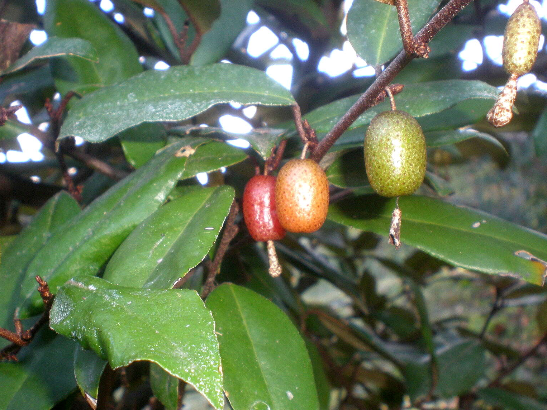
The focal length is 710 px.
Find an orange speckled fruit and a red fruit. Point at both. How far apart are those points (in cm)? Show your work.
Orange speckled fruit: pixel (302, 196), depth ≈ 15.8 cm
Red fruit: pixel (261, 209), depth ≈ 17.3 cm
Difference across the image ≈ 0.9 cm
Depth difference = 17.3 - 15.8 = 1.5 cm
Distance = √(difference across the image² + depth difference²) = √(0.9² + 1.5²) = 1.7 cm
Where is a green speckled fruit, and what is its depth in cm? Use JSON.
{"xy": [394, 154], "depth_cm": 14.7}
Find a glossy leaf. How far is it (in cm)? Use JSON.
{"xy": [168, 98], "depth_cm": 17.3}
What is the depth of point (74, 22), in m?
0.215
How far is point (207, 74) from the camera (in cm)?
18.0
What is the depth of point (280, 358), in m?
0.180
